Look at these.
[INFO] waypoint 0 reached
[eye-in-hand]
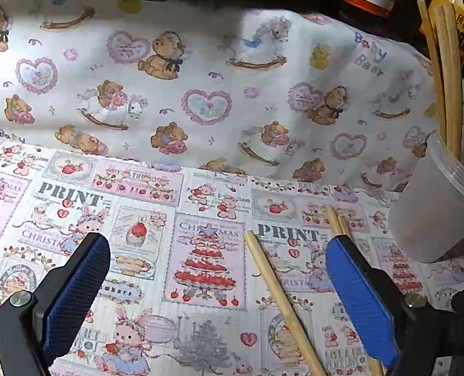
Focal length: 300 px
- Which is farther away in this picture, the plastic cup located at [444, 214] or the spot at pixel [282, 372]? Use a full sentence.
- Comparing the plastic cup located at [444, 214] with the spot at pixel [282, 372], the object at greater depth is the plastic cup located at [444, 214].
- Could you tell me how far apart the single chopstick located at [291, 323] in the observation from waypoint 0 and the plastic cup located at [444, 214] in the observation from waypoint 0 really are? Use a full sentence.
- The 3D distance between the single chopstick located at [291, 323] in the observation from waypoint 0 and the plastic cup located at [444, 214] in the observation from waypoint 0 comes to 0.154 m.
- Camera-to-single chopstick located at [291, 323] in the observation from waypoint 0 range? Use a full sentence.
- The distance between the lens and the single chopstick located at [291, 323] in the observation from waypoint 0 is 0.182 m.
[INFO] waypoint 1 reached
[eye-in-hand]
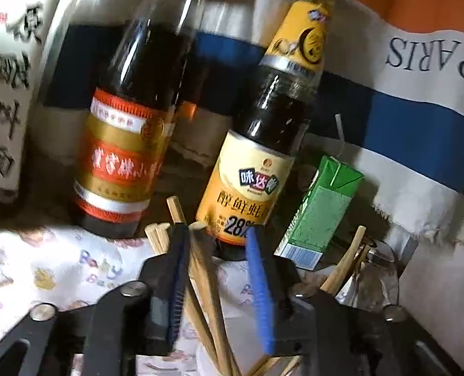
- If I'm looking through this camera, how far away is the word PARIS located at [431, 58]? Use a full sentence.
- The distance from the camera to the word PARIS located at [431, 58] is 0.230 m.
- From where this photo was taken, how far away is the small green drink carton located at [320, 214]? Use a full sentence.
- From the viewpoint of this photo, the small green drink carton located at [320, 214] is 0.263 m away.
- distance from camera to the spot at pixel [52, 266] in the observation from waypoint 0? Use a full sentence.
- In camera coordinates, the spot at pixel [52, 266] in the observation from waypoint 0 has a depth of 0.169 m.
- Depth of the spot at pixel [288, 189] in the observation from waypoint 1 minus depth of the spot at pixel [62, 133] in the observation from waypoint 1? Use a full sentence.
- Taking the spot at pixel [62, 133] in the observation from waypoint 1 as the reference, the spot at pixel [288, 189] in the observation from waypoint 1 is farther away by 0.095 m.
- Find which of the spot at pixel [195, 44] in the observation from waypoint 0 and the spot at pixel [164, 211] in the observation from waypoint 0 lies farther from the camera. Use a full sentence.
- Between the spot at pixel [164, 211] in the observation from waypoint 0 and the spot at pixel [195, 44] in the observation from waypoint 0, the one that lies farther from the camera is the spot at pixel [164, 211] in the observation from waypoint 0.
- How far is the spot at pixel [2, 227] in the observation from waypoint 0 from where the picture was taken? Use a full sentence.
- The spot at pixel [2, 227] in the observation from waypoint 0 lies at roughly 0.172 m from the camera.
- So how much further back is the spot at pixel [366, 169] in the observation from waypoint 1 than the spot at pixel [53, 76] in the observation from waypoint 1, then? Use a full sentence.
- Taking the spot at pixel [53, 76] in the observation from waypoint 1 as the reference, the spot at pixel [366, 169] in the observation from waypoint 1 is farther away by 0.132 m.
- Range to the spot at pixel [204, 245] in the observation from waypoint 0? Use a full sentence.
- The spot at pixel [204, 245] in the observation from waypoint 0 has a depth from the camera of 0.215 m.
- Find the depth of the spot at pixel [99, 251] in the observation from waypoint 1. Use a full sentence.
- Seen from the camera, the spot at pixel [99, 251] in the observation from waypoint 1 lies at a depth of 0.191 m.
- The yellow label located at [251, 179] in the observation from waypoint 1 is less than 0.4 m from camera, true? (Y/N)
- Y
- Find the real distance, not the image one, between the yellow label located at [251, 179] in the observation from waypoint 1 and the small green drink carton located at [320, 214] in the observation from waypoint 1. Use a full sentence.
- The estimated distance from the small green drink carton located at [320, 214] in the observation from waypoint 1 to the yellow label located at [251, 179] in the observation from waypoint 1 is 0.080 m.
